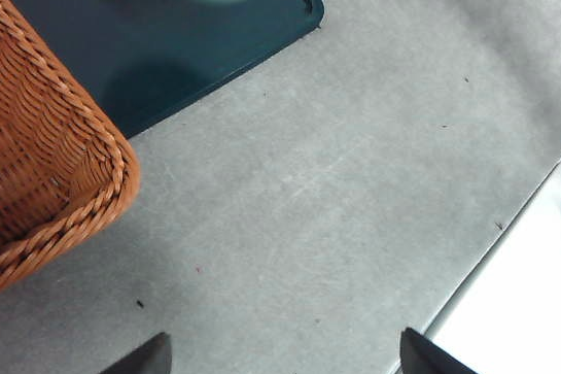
Is the basket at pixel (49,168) rightward of where the gripper currently is?
Answer:
No.
How much does the wrist need to advance for the fingertips to be even with the basket? No need to be exact.
Answer:
About 7 inches, forward only.
